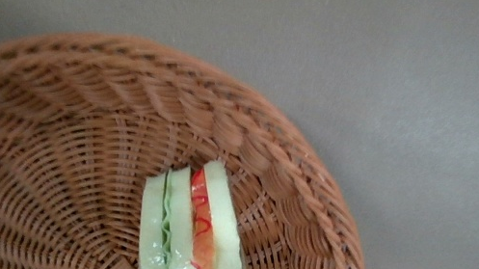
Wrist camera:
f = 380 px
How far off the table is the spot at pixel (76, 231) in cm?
1.8

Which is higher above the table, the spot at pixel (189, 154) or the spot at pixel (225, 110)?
spot at pixel (225, 110)

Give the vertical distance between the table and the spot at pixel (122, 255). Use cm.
2.0

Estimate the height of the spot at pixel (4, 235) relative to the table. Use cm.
1.7

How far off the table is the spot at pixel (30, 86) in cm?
3.7

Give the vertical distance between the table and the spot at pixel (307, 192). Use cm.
5.7

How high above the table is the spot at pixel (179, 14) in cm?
0.0

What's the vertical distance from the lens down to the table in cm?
24.0

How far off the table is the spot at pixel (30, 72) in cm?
4.7

